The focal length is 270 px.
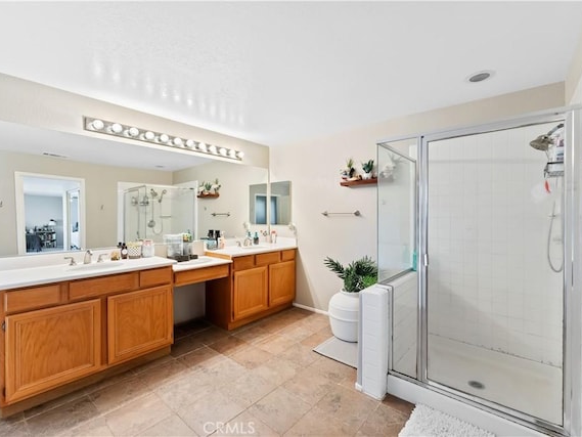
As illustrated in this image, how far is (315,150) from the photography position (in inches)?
139

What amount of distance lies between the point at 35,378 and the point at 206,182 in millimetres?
2199

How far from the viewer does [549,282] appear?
2274 millimetres

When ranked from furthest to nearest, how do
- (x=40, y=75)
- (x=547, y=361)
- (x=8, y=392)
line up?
(x=547, y=361), (x=40, y=75), (x=8, y=392)

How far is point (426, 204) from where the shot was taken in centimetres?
195

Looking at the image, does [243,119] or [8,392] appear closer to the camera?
[8,392]

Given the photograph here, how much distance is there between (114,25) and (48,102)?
1163mm

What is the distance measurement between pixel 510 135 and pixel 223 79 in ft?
8.12

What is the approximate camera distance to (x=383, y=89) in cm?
225

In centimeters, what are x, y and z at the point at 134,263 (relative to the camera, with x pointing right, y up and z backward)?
(-134, -38, -229)

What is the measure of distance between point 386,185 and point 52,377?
280cm

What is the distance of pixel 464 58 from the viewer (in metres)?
1.81

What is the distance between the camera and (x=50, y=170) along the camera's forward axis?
2159 millimetres

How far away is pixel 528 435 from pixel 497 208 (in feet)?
5.65

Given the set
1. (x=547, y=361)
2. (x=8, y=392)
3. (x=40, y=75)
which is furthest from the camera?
(x=547, y=361)

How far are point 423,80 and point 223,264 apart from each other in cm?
244

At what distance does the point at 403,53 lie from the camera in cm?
174

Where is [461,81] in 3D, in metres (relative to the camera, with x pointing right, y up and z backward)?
(1.32, 1.06, -2.12)

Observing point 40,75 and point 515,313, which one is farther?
point 515,313

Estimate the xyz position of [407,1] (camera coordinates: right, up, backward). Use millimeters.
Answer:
(557, 1038, -1308)

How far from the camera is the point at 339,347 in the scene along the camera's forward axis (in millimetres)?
2626

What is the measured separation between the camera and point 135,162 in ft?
8.59

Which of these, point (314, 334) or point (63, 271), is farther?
point (314, 334)
